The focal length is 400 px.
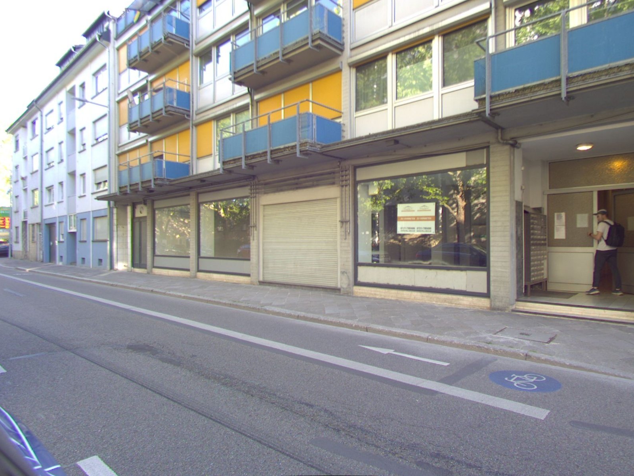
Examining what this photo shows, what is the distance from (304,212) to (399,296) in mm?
3949

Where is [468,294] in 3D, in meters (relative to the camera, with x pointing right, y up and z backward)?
(3.24, -1.17, -8.27)

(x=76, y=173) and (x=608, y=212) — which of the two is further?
(x=76, y=173)

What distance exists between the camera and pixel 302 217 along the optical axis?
1183 centimetres

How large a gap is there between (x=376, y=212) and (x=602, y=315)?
627 cm

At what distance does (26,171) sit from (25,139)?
2966 mm

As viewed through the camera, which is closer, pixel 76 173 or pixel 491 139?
pixel 491 139

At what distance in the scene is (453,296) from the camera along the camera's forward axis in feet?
27.9

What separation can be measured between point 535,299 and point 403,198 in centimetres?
1000

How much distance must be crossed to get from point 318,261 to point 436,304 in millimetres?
3797

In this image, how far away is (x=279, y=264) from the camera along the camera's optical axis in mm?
12526

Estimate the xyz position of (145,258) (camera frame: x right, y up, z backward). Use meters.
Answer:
(-8.14, -0.95, -19.21)

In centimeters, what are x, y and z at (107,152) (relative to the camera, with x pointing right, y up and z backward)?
(-1156, 462, -2239)

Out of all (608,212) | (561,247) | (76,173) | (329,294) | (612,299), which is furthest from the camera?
(76,173)

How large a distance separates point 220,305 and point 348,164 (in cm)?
487

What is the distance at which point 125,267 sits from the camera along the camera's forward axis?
21.4 meters

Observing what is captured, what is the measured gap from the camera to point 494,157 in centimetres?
780

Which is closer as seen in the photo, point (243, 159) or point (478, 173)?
point (478, 173)

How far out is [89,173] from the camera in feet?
80.6

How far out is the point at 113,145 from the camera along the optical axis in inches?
860

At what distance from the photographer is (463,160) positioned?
836cm

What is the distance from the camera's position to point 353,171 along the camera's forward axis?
10420mm

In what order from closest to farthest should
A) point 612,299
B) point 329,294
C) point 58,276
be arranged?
1. point 612,299
2. point 329,294
3. point 58,276
